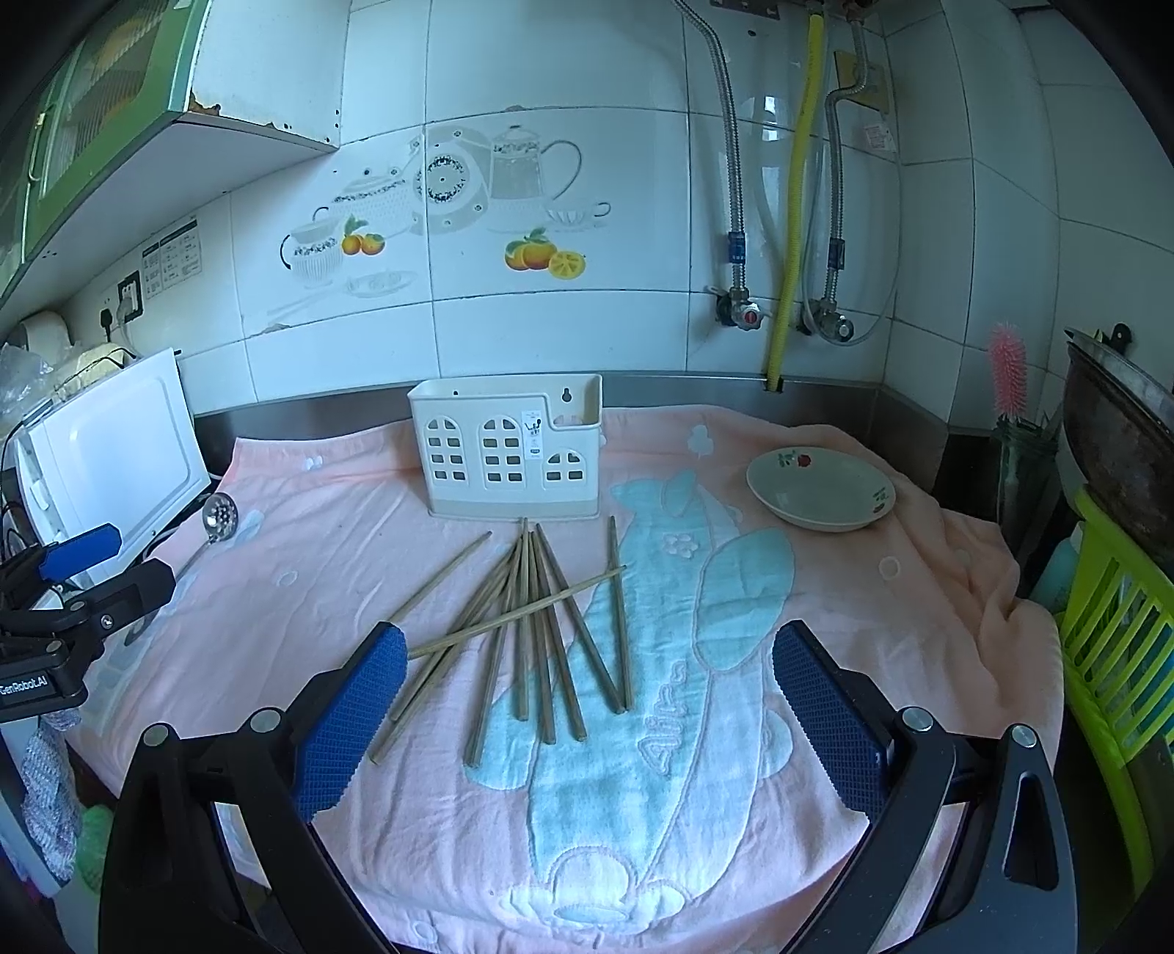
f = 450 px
(1) Does a 30cm opening suffice to grasp the white utensil holder @ (507, 445) across its width?
Solution: yep
(2) Checking: how far is the white utensil holder @ (507, 445) from the small white dish @ (829, 492)?
Solution: 38.1cm
